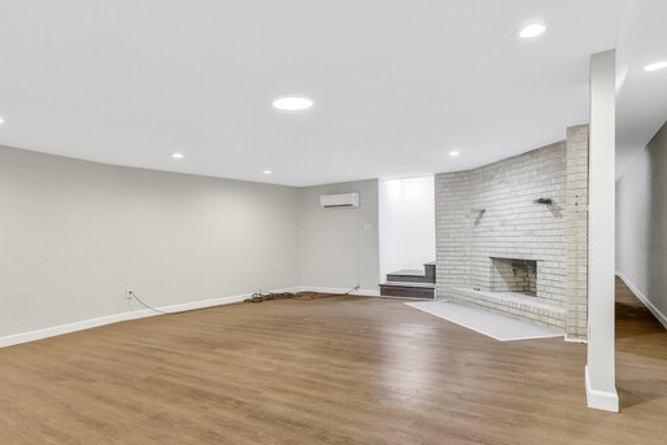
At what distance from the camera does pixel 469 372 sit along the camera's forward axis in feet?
10.7

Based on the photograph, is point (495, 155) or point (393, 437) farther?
point (495, 155)

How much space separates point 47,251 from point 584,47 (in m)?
6.05

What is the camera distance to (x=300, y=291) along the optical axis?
28.6ft

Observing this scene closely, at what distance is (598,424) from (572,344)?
1.94 metres

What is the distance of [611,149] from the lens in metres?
2.48

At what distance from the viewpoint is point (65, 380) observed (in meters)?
3.37

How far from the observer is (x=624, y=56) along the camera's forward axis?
8.90 feet

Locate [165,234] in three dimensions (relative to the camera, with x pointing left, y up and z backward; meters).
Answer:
(2.80, -0.21, -6.48)

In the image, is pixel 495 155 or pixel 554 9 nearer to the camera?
pixel 554 9

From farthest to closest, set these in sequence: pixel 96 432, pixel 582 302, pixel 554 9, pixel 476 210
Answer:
pixel 476 210, pixel 582 302, pixel 96 432, pixel 554 9

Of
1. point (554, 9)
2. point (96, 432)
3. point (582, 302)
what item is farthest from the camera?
point (582, 302)

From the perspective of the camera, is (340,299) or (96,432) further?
(340,299)

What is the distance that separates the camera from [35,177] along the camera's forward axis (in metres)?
5.00

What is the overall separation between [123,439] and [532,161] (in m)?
5.46

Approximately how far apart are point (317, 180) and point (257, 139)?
11.6ft

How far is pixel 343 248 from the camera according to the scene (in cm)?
828

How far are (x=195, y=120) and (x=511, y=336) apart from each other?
13.6 feet

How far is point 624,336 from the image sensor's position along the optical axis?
14.1 feet

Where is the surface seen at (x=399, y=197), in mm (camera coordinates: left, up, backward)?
(-1473, 539, -8538)

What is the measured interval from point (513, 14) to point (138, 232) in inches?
230

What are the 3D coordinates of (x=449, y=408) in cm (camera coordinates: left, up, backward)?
(-81, -130, -259)

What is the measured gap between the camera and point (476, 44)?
2.29 metres
